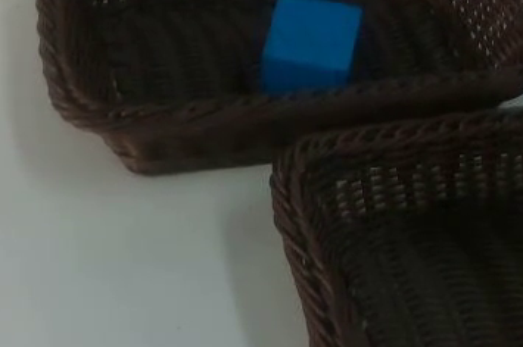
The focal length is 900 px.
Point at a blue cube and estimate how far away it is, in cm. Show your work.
Location: (310, 38)
Endpoints: (265, 39), (353, 58)
Size in the image = √((353 − 265)² + (58 − 39)²) = 90 px
Actual size ≈ 5.0 cm
Distance = focal length × actual size ÷ size in the image = 900 × 5.0 ÷ 90 = 50.0 cm
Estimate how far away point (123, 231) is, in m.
0.508
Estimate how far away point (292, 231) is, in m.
0.433
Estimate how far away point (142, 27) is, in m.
0.584
